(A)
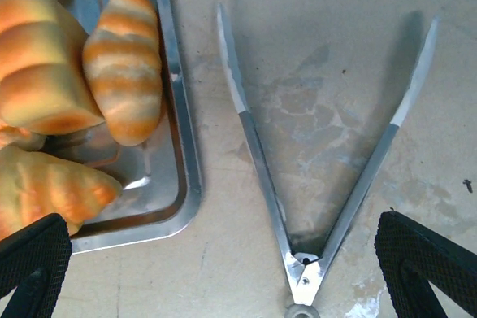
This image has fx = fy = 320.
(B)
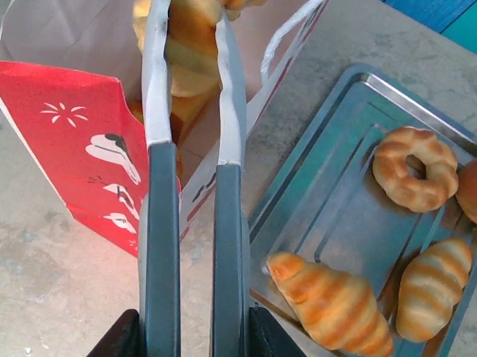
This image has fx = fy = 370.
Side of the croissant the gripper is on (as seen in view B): left
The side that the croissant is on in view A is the left.
